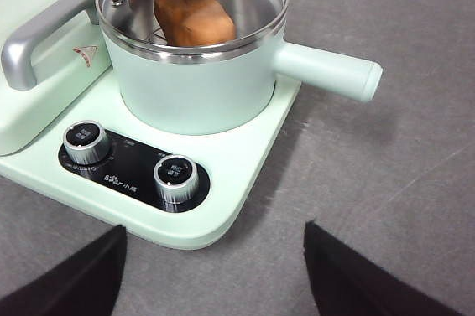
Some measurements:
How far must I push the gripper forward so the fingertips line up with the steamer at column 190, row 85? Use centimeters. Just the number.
18.4
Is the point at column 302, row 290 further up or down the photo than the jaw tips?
down
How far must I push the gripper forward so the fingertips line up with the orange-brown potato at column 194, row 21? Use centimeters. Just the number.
22.3
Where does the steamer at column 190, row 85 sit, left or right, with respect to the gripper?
left
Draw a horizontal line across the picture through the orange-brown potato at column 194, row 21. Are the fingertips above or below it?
below
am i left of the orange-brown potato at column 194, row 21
nope
